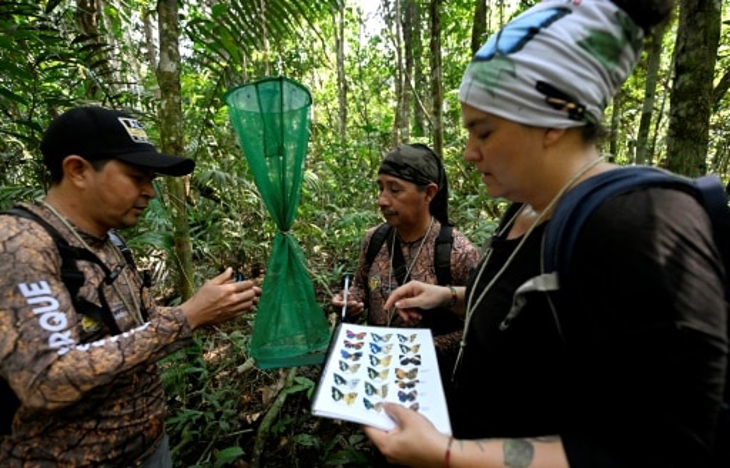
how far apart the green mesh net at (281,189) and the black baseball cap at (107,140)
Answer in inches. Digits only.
15.6

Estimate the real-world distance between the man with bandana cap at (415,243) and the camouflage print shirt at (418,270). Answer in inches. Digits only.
3.2

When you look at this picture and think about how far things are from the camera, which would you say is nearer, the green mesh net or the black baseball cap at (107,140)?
black baseball cap

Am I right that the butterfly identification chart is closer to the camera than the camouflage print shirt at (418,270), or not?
Yes

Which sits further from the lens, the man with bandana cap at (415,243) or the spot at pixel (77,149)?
man with bandana cap at (415,243)

